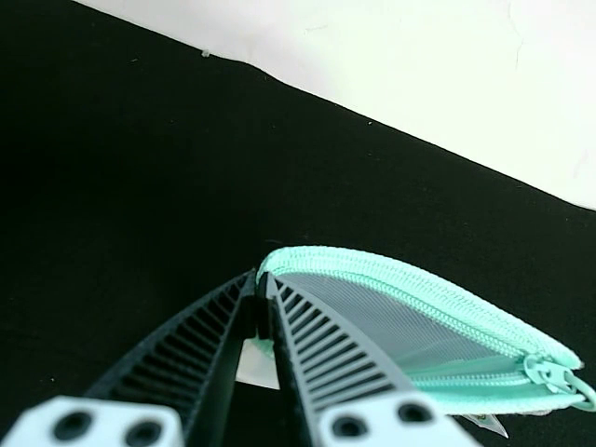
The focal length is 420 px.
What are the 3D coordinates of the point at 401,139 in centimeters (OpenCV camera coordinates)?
(6.7, -5.2, 26.6)

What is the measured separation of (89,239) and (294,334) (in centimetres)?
16.8

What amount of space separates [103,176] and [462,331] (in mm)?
199

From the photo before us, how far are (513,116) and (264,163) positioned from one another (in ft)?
0.55

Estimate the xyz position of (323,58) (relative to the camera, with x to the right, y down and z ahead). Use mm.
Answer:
(17, -105, 269)

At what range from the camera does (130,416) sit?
0.07 m

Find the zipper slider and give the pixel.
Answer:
[548,375]

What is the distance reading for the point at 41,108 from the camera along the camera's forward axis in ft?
0.78

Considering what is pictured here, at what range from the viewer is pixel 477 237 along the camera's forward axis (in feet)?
0.85

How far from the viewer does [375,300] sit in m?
0.17

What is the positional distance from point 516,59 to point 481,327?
211 mm

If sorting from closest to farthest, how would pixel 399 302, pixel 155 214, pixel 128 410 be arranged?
pixel 128 410, pixel 399 302, pixel 155 214

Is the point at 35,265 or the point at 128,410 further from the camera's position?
the point at 35,265

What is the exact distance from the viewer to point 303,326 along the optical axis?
0.356 ft

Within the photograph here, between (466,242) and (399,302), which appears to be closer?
(399,302)

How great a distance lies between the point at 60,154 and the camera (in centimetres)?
23.5

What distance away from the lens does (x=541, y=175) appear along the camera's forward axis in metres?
0.28

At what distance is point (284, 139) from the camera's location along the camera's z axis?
25.4 cm
